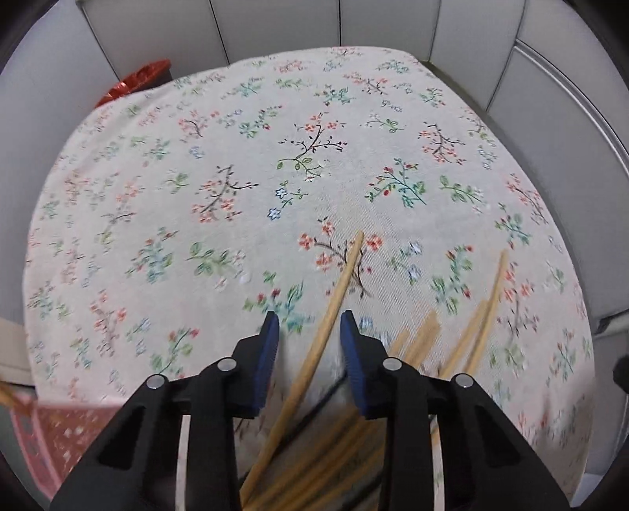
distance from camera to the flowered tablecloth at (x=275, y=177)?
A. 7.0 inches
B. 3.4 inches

A

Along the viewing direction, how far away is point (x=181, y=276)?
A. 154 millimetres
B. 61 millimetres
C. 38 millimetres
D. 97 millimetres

A

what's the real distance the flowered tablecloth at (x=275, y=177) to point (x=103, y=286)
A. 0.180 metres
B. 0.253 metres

A

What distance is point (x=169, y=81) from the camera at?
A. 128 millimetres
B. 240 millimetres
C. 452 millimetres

C

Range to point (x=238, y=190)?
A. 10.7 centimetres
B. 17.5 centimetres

B

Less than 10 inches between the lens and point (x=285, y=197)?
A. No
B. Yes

B

